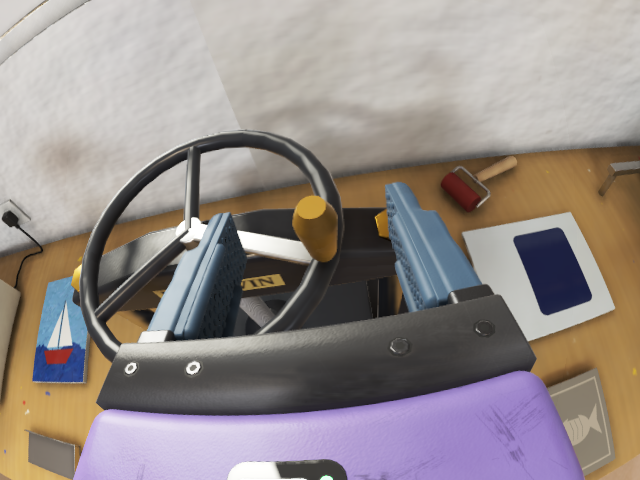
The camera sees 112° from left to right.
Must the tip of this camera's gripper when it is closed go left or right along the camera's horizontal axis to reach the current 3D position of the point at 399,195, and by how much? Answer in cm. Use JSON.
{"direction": "right", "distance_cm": 3.6}

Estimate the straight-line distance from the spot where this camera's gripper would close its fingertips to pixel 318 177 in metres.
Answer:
0.07

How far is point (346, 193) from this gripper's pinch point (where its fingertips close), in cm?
44.6

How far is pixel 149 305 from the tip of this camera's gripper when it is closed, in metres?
0.20

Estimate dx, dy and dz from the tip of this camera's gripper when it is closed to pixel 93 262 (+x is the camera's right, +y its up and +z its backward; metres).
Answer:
(-0.178, -0.026, -0.065)

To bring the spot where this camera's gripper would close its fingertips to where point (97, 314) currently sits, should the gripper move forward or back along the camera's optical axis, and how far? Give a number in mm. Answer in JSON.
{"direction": "forward", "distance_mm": 35}

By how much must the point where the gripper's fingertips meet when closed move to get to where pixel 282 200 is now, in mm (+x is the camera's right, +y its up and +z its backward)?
(-66, 66, -450)

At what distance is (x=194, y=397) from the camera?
0.06m

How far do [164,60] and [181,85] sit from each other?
0.05 metres

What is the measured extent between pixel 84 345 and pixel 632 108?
127.1cm

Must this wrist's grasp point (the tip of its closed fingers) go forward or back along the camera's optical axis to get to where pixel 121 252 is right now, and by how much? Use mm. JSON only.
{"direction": "forward", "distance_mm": 95}

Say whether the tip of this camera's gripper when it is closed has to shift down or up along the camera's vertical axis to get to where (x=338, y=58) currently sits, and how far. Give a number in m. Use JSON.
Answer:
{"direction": "up", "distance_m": 0.249}

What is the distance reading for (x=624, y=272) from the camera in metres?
0.41

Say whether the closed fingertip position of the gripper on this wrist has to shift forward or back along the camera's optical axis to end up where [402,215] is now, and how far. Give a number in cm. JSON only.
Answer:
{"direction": "back", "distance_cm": 3.5}

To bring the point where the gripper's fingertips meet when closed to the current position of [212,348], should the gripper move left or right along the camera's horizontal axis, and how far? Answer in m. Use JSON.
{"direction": "left", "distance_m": 0.020}

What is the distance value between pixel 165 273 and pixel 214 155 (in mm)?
369

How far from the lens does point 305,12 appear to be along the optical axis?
1.149ft

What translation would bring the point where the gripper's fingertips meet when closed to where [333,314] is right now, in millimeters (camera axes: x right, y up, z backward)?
(21, -100, -245)

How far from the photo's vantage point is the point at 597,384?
1.039 ft

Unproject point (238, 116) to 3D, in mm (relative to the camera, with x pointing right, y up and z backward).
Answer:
(-129, 195, -480)
